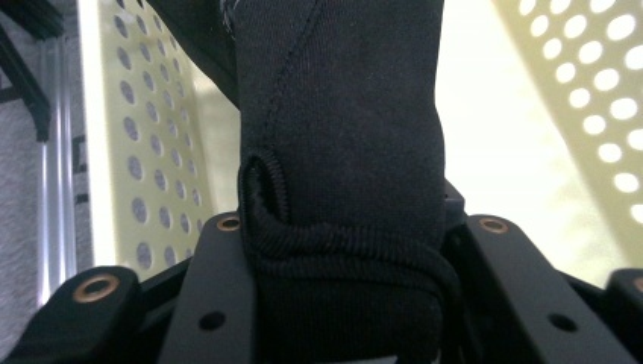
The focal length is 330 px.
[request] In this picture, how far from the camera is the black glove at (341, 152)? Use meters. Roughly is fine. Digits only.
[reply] 0.06
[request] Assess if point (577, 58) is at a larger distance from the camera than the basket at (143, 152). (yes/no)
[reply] Yes
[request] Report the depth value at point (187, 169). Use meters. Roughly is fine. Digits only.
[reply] 0.15
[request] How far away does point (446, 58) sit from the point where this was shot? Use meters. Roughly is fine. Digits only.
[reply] 0.19
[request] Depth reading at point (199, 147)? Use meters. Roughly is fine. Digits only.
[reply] 0.17
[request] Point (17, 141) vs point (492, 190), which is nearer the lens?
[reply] point (492, 190)
